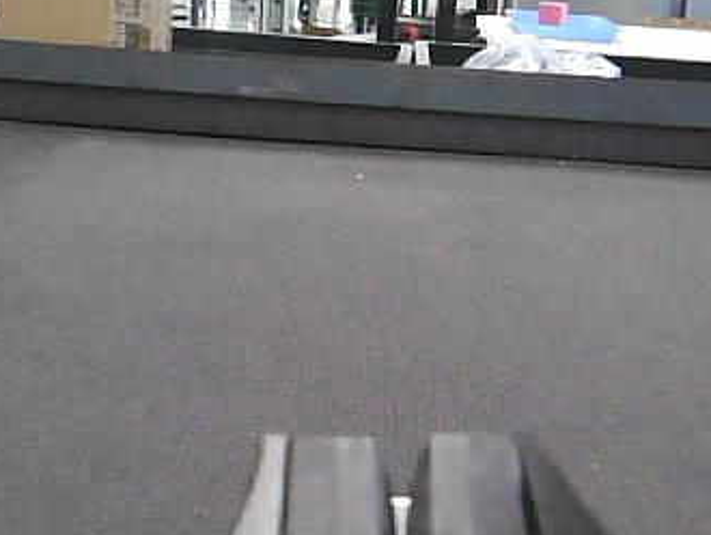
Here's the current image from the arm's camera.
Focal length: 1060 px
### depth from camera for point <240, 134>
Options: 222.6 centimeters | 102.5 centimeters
102.5 centimeters

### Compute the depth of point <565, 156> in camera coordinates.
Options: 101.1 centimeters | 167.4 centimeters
101.1 centimeters

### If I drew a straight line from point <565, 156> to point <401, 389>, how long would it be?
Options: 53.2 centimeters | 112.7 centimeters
53.2 centimeters

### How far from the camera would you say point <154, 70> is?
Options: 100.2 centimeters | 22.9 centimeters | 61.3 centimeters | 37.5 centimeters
100.2 centimeters

